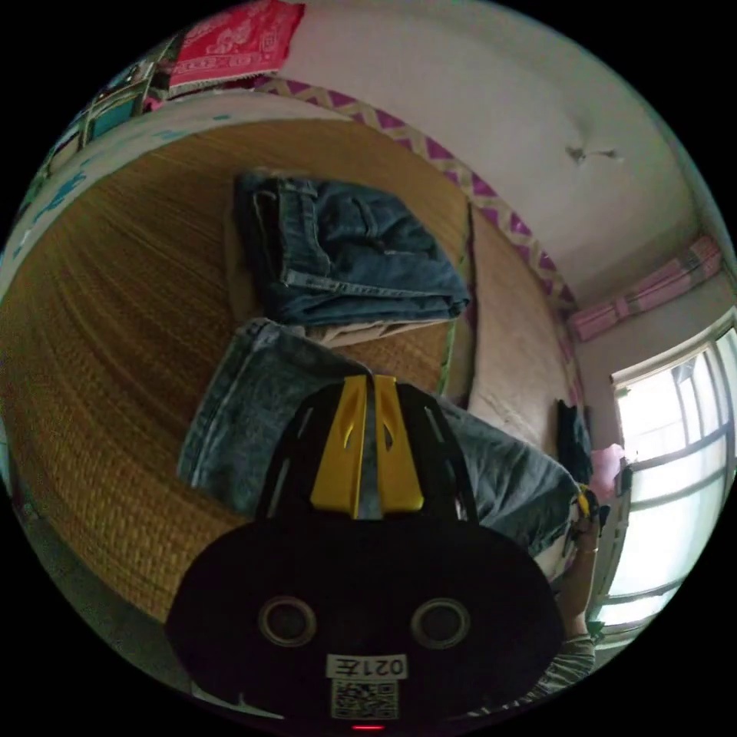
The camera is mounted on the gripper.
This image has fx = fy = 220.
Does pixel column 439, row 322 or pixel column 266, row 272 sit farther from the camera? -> pixel column 439, row 322
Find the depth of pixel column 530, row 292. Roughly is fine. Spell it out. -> one thousand seventy-one millimetres
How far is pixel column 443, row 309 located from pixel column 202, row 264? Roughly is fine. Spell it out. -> four hundred fifteen millimetres
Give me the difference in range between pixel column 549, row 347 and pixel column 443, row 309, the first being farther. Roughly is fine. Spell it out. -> five hundred thirty-four millimetres
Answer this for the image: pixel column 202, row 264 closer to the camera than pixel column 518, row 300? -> yep
